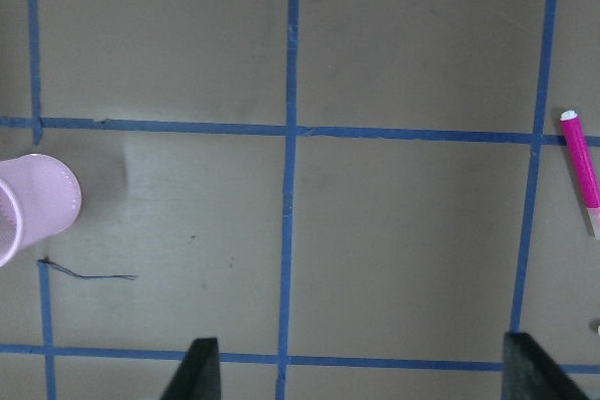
Q: Is the pen at pixel column 570, row 123 sitting left or right of the fingertips? Use a full sentence.
A: In the photo, the pen at pixel column 570, row 123 is found to the right of the gripper.
Q: Tell me how much farther the gripper must advance to line up with the pen at pixel column 570, row 123. I need it in centimetres. Use a full sentence.
A: Looking down the gripper's axis, the fingertips are behind the pen at pixel column 570, row 123 by 28.6 cm.
Q: In the gripper's frame, where vertically is the pen at pixel column 570, row 123 compared with the gripper's line of pointing in centimetres? Use a full sentence.
A: In end-effector coordinates, the vertical delta from the gripper's pointing axis to the pen at pixel column 570, row 123 is 7.8 cm up.
